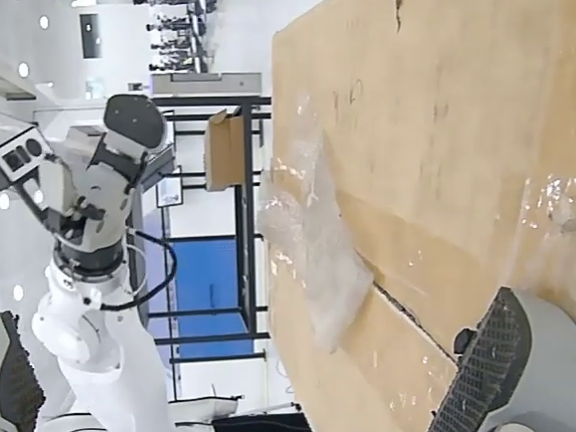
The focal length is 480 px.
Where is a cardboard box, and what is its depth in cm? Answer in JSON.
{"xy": [225, 134], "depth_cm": 147.7}
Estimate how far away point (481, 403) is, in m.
0.08
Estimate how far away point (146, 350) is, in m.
0.56
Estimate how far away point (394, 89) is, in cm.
16.0
